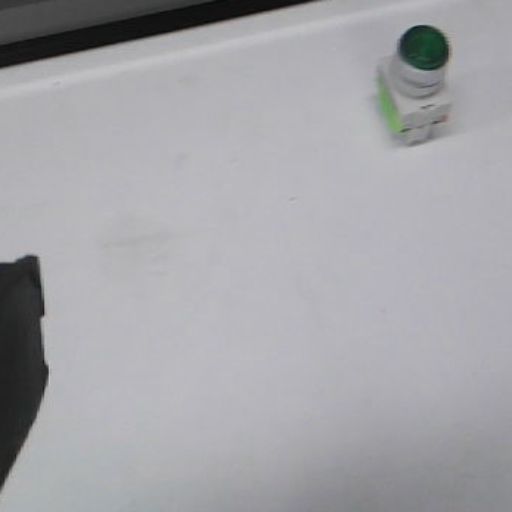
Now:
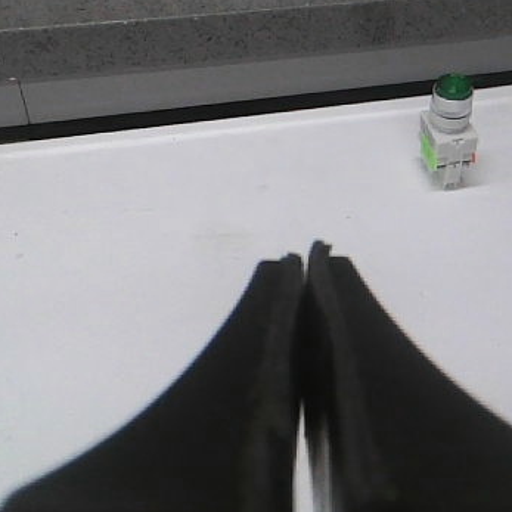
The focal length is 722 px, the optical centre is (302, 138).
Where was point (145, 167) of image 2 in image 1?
[20, 139]
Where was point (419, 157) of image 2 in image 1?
[378, 97]
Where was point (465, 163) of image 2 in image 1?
[434, 122]
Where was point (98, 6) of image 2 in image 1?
out of view
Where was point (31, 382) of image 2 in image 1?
out of view
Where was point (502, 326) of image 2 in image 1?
[473, 351]
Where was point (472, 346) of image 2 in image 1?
[440, 382]
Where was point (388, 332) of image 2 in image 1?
on the gripper
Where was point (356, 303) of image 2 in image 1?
on the gripper
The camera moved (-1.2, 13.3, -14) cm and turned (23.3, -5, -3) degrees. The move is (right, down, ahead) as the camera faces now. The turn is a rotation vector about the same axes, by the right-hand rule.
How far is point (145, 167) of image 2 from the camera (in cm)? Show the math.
Same point in image 1: (20, 139)
Lens distortion: small
Corrected for the turn = (20, 139) rotated by (-23.3, 5, 3) degrees = (63, 430)
Disparity in y = 430 - 167 = 263 px
Pixels from centre = 430 - 138 = 292 px
Depth = (focal length * move down - pixels from centre * move ahead) / disparity = (722 * 13.3 - 292 * (-14)) / 263 = (9602.6 - (-4088)) / 263 = 13690.6 / 263 = 52.1 cm
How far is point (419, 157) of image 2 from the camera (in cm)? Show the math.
Same point in image 1: (378, 97)
Lens distortion: small
Corrected for the turn = (378, 97) rotated by (-23.3, 5, 3) degrees = (444, 409)
Disparity in y = 409 - 157 = 252 px
Pixels from centre = 409 - 138 = 271 px
Depth = (focal length * move down - pixels from centre * move ahead) / disparity = (722 * 13.3 - 271 * (-14)) / 252 = (9602.6 - (-3794)) / 252 = 13396.6 / 252 = 53.2 cm
